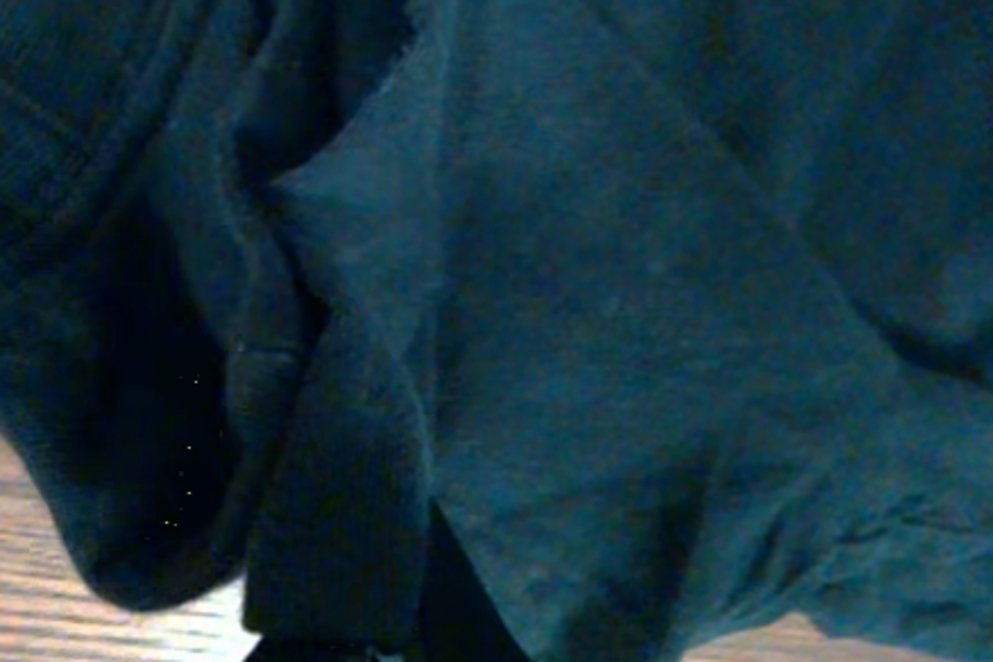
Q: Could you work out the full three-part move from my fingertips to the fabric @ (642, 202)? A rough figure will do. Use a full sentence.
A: I can touch the fabric @ (642, 202) with my fingertips by moving 40 mm right, 30 mm up and 40 mm forward.
